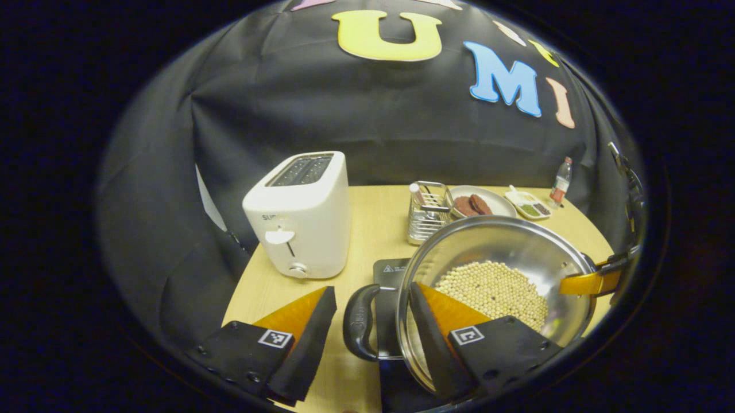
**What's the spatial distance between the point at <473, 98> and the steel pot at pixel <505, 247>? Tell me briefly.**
Straight line: 489 millimeters.

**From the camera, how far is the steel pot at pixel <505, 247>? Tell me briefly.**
186 millimeters from the camera.

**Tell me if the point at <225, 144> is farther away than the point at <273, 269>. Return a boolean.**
True

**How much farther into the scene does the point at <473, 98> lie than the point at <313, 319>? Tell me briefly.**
Roughly 303 millimeters.

